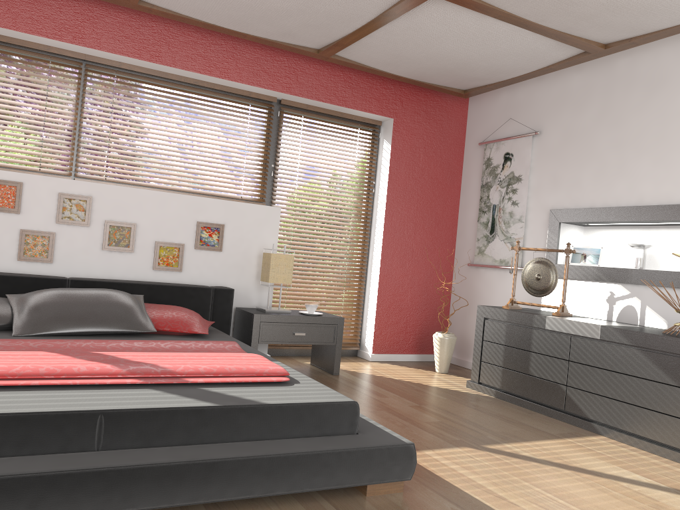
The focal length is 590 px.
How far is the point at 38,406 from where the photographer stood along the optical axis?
180 cm

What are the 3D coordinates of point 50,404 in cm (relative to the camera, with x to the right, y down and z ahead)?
(-90, 46, 183)

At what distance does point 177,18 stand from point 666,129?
3271mm

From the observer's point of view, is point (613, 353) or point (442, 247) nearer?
point (613, 353)

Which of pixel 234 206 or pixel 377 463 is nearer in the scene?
pixel 377 463

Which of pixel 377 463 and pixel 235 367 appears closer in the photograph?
pixel 377 463

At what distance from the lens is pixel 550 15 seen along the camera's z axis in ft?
11.1

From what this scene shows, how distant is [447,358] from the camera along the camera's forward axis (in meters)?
4.77

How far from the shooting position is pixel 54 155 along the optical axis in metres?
4.05

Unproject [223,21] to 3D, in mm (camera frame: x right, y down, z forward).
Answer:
(-777, -1557, 3929)

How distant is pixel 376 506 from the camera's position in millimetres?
2043

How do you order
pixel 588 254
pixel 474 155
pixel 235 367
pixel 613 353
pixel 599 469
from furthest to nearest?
pixel 474 155 > pixel 588 254 > pixel 613 353 > pixel 599 469 > pixel 235 367

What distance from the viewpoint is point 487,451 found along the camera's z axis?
279 cm

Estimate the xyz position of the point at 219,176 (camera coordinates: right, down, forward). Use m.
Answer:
(-0.94, -0.61, 4.57)

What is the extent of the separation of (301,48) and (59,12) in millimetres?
1627

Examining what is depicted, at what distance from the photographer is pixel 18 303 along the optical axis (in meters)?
3.16

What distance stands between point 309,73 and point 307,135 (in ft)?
1.63

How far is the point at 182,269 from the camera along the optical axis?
4.19m

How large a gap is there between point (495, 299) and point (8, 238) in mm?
3629

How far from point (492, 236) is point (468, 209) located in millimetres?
436

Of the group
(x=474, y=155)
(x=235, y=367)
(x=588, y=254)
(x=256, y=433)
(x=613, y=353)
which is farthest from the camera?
(x=474, y=155)

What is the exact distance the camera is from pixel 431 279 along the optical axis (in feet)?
17.5

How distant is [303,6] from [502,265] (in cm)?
260
